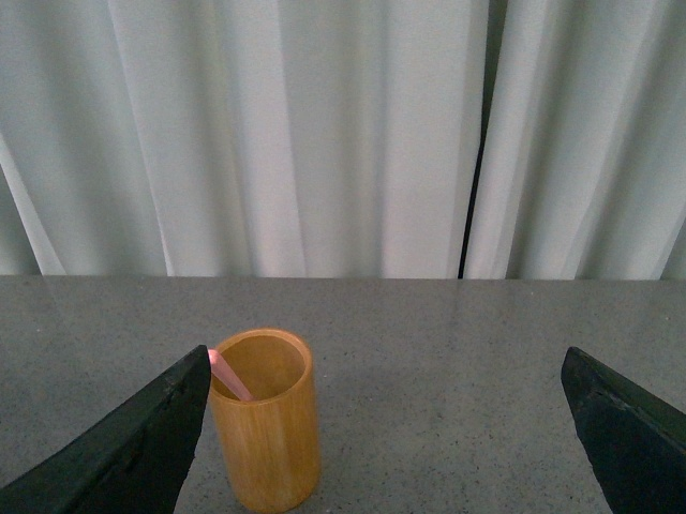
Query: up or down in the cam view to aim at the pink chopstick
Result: down
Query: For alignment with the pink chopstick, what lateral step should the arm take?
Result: left: 2.8 in
